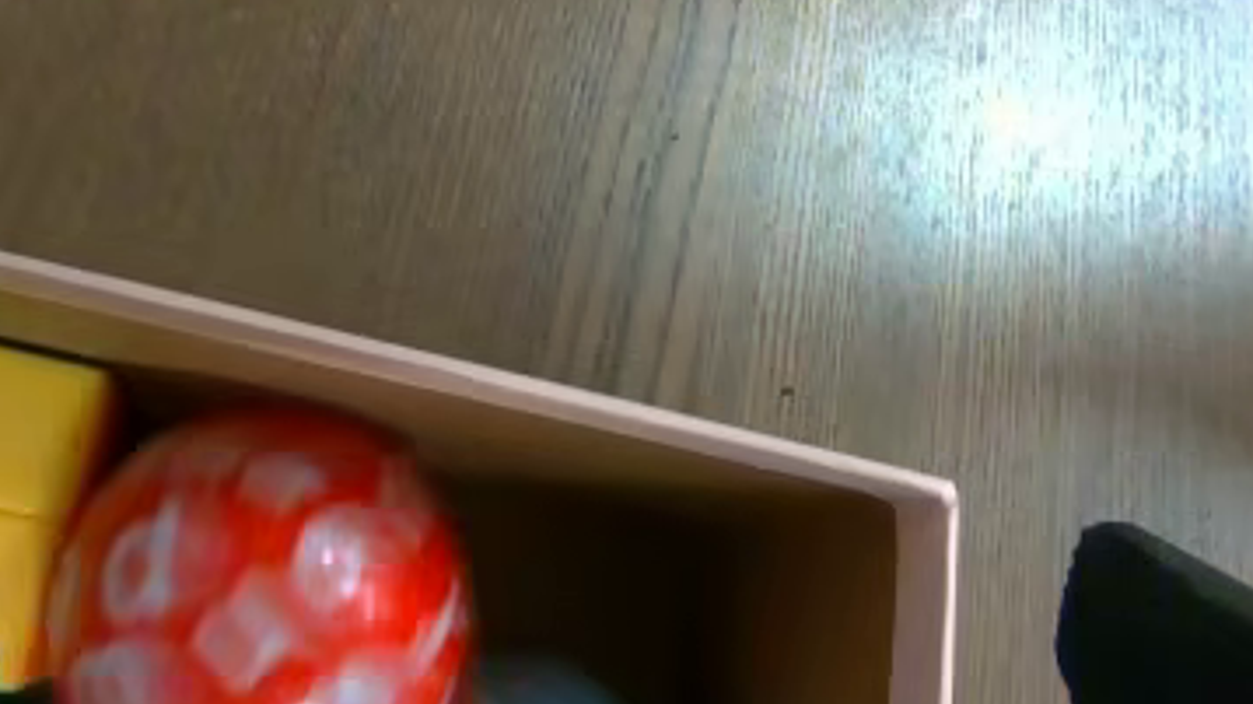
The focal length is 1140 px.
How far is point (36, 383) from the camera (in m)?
0.181
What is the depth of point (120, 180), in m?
0.250
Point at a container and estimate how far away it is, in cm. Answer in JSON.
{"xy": [719, 558], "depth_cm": 24.0}
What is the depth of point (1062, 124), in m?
0.311
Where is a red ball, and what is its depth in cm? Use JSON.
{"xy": [260, 572], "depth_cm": 16.4}
